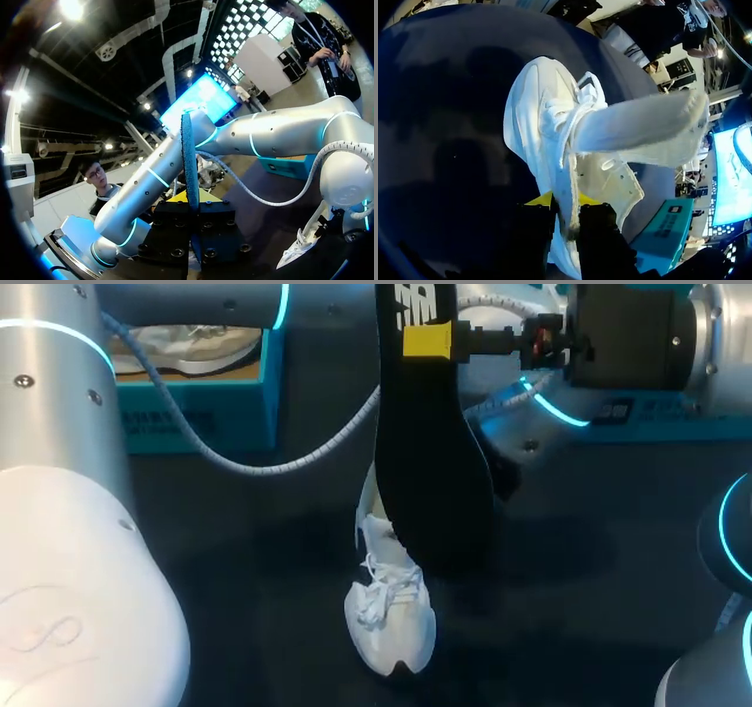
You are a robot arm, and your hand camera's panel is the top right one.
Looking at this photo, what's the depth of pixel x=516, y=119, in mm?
127 mm.
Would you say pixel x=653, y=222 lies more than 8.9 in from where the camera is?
Yes.
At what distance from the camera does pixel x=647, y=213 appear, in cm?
32.5 cm.
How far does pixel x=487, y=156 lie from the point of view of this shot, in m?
0.141 m.
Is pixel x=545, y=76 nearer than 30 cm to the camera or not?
Yes.
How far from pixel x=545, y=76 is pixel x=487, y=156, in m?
0.110 m.
